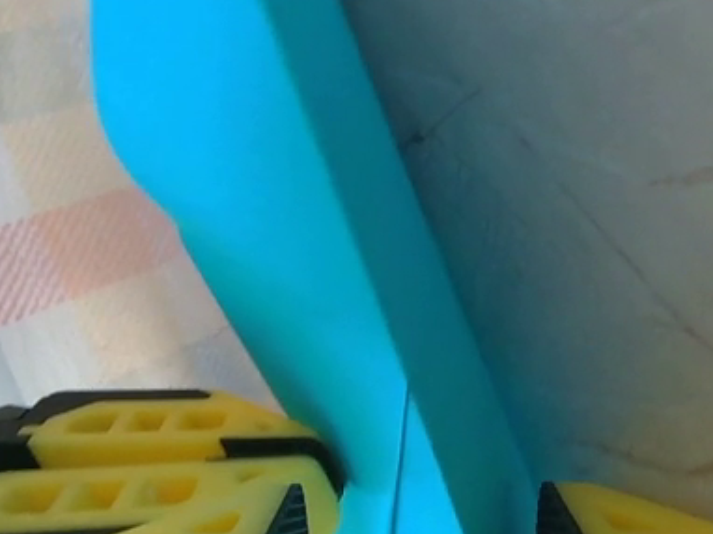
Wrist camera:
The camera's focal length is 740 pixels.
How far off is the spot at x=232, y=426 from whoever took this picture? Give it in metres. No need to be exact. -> Around 0.16 m
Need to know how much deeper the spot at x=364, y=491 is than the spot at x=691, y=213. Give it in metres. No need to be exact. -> Around 0.07 m
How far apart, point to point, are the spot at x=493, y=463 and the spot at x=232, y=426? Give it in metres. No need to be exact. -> Around 0.08 m
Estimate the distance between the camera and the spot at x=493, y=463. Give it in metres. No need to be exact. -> Around 0.10 m
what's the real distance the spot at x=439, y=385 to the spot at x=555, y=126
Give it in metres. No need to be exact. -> Around 0.04 m
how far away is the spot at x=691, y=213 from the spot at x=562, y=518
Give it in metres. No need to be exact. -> Around 0.04 m
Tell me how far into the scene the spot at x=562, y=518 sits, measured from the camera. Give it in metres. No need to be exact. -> Around 0.08 m
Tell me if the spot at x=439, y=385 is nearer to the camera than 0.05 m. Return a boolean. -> False
